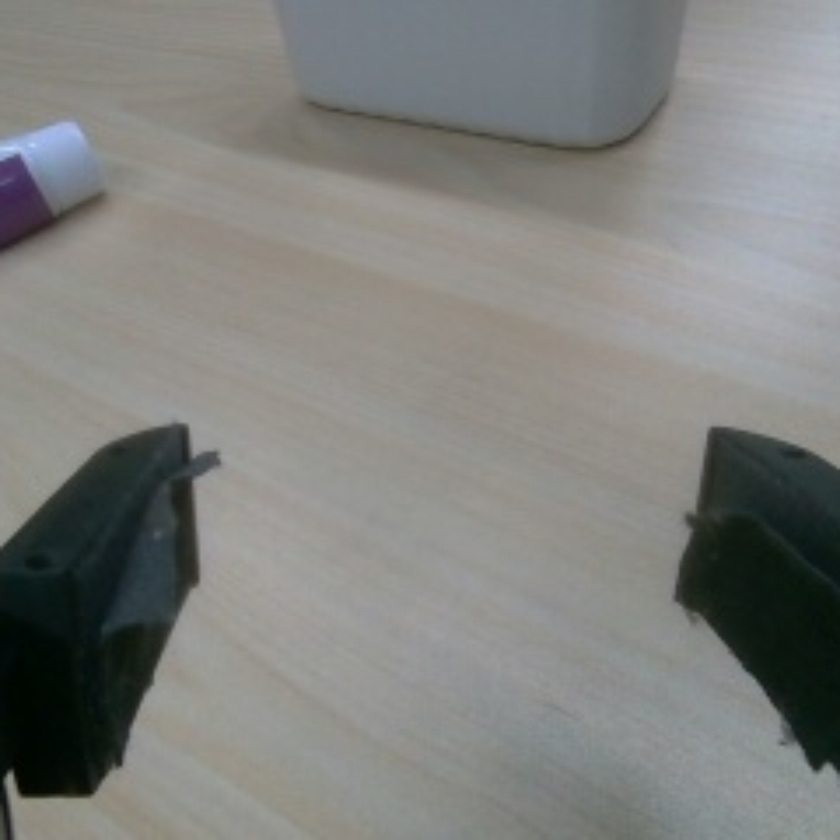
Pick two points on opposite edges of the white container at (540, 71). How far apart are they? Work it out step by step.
True span: about 14.0 cm
Opposite edges: (295, 73), (670, 73)
Apparent span = 670 - 295 = 375 px
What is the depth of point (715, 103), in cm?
27.0
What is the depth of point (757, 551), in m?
0.084
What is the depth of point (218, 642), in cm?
16.4
